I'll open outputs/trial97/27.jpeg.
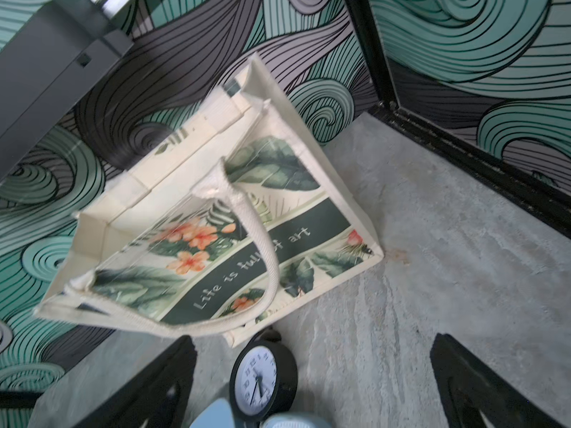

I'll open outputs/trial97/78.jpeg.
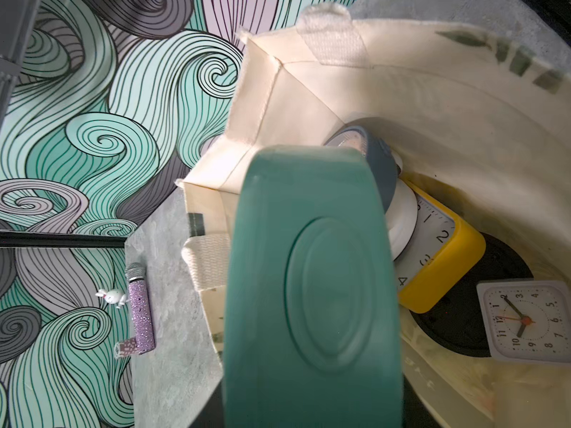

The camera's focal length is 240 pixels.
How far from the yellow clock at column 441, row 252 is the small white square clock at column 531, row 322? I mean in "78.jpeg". 8 cm
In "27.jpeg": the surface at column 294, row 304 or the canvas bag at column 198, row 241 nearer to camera the canvas bag at column 198, row 241
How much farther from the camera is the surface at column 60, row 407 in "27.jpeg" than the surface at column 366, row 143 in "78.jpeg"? 41 cm
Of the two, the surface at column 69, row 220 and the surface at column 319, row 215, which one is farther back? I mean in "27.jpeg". the surface at column 69, row 220
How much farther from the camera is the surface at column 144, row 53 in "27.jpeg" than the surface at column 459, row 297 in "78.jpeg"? 18 cm
